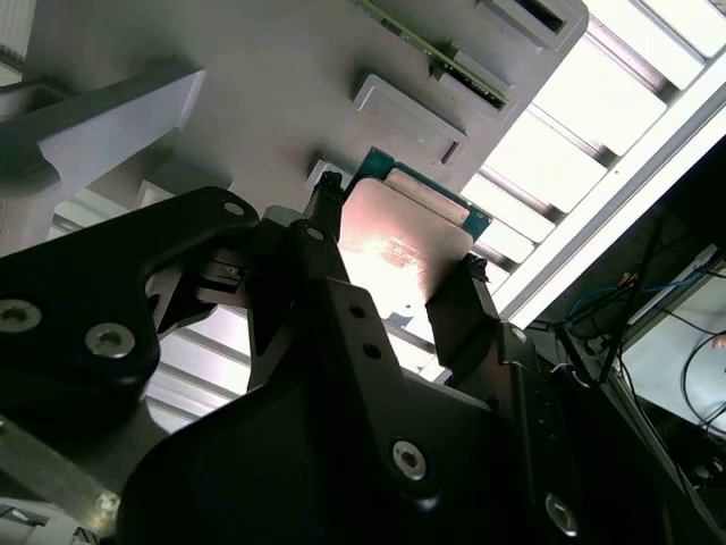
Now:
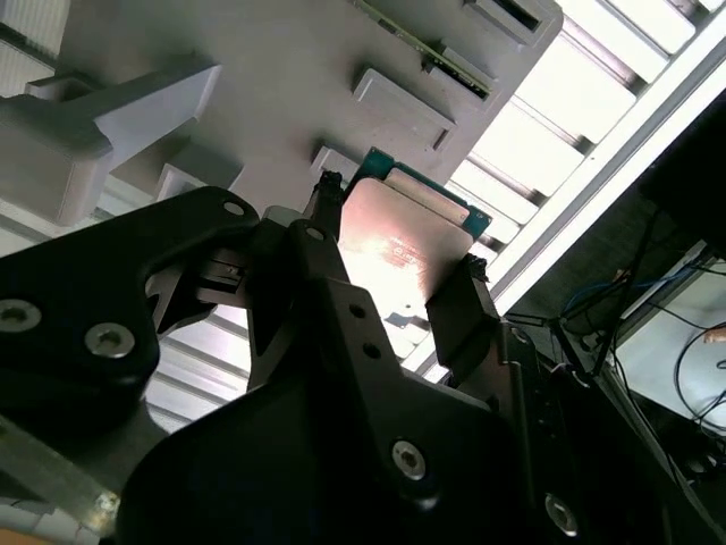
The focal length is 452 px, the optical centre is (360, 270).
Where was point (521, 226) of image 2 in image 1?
[536, 244]
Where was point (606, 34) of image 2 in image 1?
[635, 35]
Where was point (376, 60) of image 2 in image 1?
[378, 65]
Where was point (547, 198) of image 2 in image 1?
[564, 214]
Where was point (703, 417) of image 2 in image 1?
[710, 422]
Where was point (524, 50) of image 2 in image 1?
[544, 54]
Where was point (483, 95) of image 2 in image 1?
[499, 105]
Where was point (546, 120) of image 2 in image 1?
[565, 131]
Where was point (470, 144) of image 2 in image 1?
[482, 157]
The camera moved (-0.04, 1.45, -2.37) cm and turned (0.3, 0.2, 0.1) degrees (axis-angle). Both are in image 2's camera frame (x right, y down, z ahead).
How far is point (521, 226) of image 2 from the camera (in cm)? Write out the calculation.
Same point in image 1: (536, 244)
Lens distortion: small
Without the rotation = (536, 244) rotated by (-0.3, -0.2, -0.1) degrees = (534, 246)
Disparity in y = 246 - 226 = 20 px
Pixels from centre = 246 - 270 = -24 px
Depth = (focal length * move down - pixels from centre * move ahead) / disparity = (452 * 1.45 - (-24) * (-2.37)) / 20 = (655.4 - 56.88) / 20 = 598.52 / 20 = 29.9 cm
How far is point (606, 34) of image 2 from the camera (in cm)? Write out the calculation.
Same point in image 1: (635, 35)
Lens distortion: small
Without the rotation = (635, 35) rotated by (-0.3, -0.2, -0.1) degrees = (632, 38)
Disparity in x = 632 - 606 = 26 px
Pixels from centre = 632 - 360 = 272 px
Depth = (focal length * move right - pixels from centre * move ahead) / disparity = (452 * (-0.04) - 272 * (-2.37)) / 26 = (-18.08 - (-644.64)) / 26 = 626.56 / 26 = 24.1 cm
